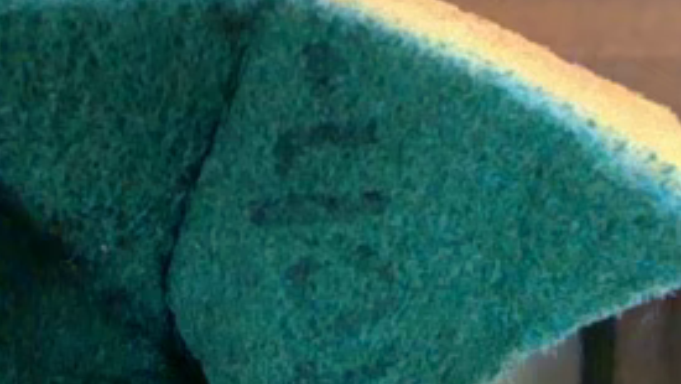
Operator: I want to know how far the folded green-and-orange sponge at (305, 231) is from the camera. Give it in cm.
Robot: 7.0 cm
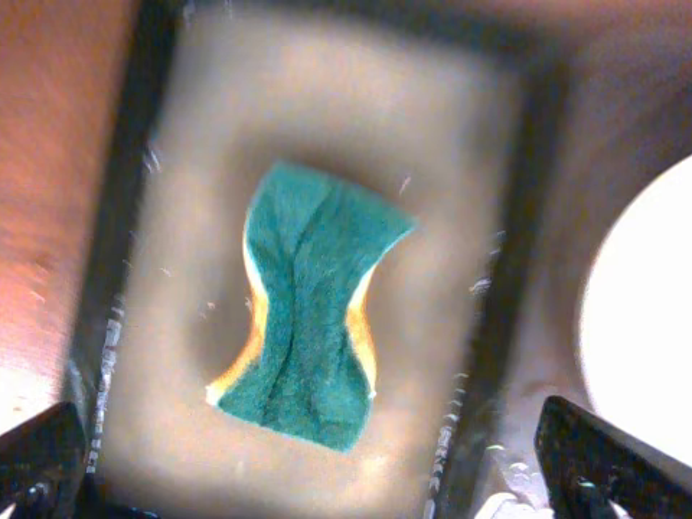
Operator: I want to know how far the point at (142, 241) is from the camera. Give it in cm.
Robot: 22.7 cm
